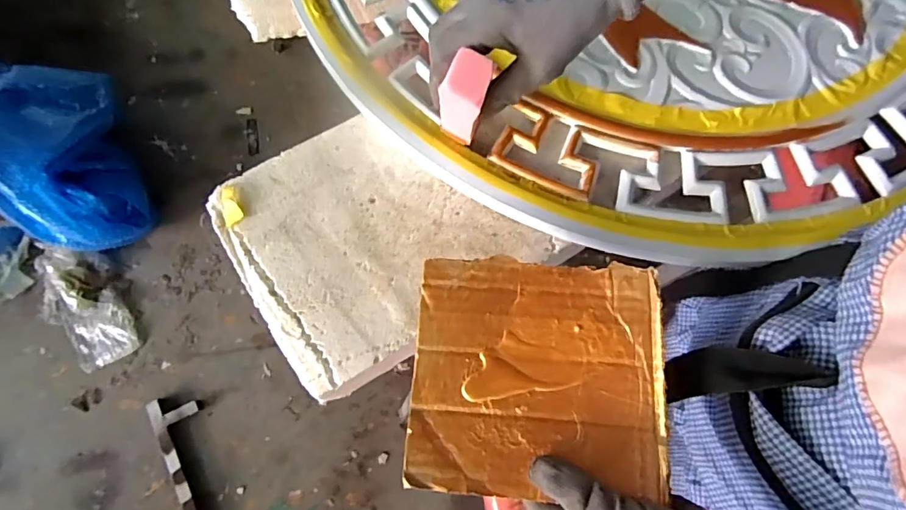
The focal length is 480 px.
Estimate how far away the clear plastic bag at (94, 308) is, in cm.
121.7
